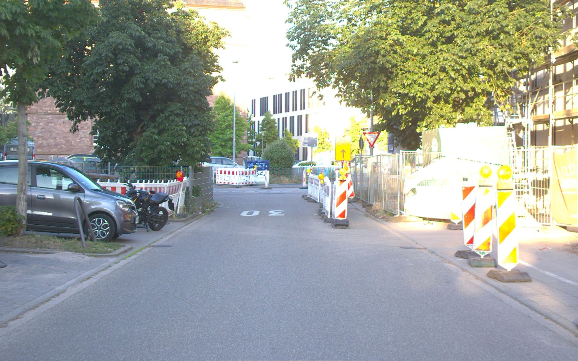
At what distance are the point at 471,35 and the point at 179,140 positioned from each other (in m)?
9.49

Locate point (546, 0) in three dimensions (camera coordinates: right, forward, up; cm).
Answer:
(823, 3276, 558)

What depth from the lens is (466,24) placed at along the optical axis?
3059 centimetres

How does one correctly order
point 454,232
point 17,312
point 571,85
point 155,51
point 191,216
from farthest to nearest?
point 571,85 → point 155,51 → point 191,216 → point 454,232 → point 17,312

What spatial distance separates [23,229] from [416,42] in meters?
16.9

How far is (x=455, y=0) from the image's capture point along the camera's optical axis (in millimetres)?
36679

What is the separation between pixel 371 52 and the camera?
30.0m

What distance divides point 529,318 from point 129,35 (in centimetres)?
2228

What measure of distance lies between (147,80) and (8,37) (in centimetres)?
1434

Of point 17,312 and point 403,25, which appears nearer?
point 17,312

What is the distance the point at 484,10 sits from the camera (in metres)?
30.3

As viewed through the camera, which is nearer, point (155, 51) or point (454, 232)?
point (454, 232)

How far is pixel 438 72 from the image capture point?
31337mm

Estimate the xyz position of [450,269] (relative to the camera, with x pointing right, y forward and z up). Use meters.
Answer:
(2.61, 16.53, -1.47)

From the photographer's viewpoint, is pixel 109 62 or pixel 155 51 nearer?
pixel 109 62

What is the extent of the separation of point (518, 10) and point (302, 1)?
272 inches

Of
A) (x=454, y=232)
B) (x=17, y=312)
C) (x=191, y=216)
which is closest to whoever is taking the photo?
(x=17, y=312)

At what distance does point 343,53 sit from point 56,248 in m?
16.5

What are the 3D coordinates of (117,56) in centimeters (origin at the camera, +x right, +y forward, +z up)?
(-509, 3102, 361)

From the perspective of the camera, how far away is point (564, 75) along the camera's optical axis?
1506 inches

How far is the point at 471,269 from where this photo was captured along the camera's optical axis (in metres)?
16.2

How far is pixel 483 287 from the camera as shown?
14.1 m

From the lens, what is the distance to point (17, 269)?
15.1m
